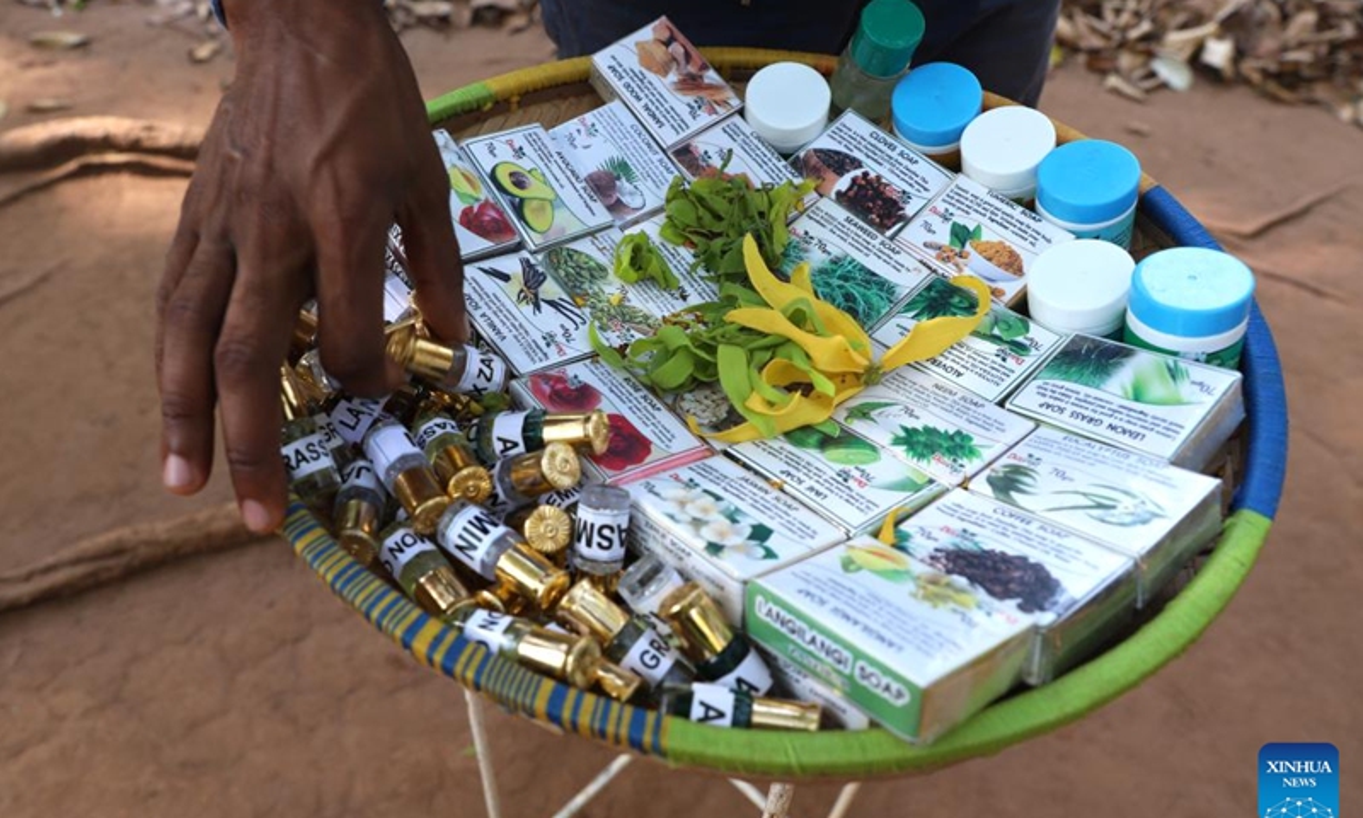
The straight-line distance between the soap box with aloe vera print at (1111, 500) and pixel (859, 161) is 22 centimeters.
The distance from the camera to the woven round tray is 57 centimeters.
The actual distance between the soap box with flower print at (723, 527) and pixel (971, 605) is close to 9 centimeters.
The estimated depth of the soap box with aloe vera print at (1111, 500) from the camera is 63 centimeters.
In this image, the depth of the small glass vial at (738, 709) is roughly 59 centimeters.
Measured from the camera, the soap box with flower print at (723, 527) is 63 centimeters away.
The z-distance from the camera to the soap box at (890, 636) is 57 centimeters.
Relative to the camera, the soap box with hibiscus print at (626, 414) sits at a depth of 69 centimeters.
